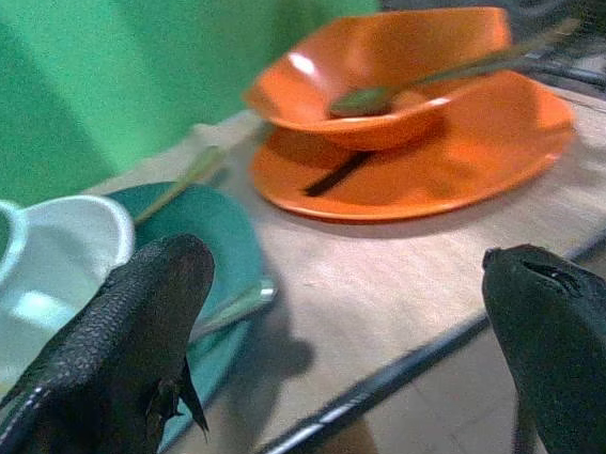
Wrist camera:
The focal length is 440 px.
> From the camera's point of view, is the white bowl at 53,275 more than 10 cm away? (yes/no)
Yes
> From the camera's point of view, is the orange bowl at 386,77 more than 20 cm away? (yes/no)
Yes
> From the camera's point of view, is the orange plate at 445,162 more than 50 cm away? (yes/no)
No
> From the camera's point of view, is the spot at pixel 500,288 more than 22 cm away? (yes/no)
No
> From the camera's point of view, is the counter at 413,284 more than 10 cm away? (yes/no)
Yes
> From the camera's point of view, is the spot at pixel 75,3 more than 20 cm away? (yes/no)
Yes
